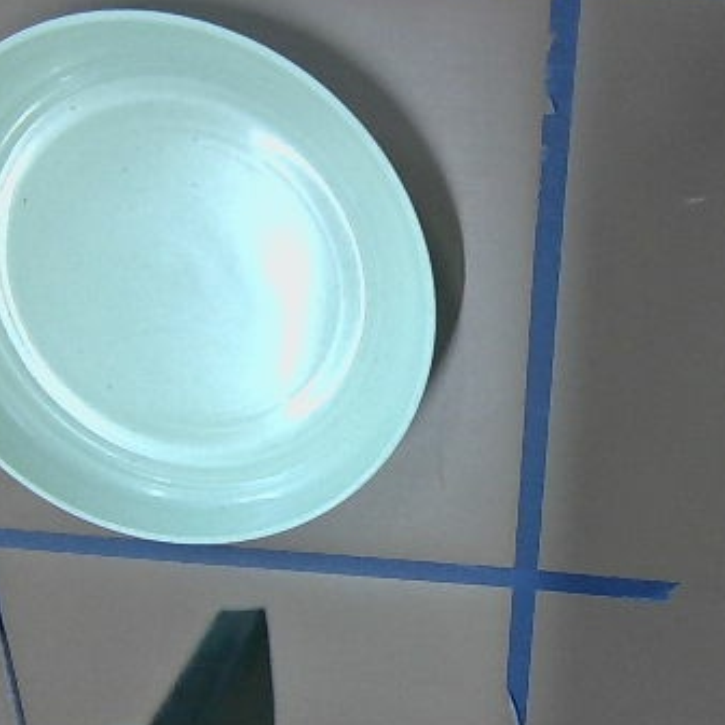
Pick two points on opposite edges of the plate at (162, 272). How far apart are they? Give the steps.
True size ≈ 19.8 cm
Edge pixels: (162, 14), (162, 540)
Size in pixels = 540 - 14 = 526 px
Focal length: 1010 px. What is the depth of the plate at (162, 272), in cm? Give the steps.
Depth = focal length × true size / size in pixels = 1010 × 19.8 / 526 = 38.0 cm
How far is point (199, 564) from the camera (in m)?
0.435
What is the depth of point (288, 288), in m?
0.376
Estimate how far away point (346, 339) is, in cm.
37.8
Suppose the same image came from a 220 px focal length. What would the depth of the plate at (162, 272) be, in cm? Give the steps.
Depth = focal length × true size / size in pixels = 220 × 19.8 / 526 = 8.3 cm
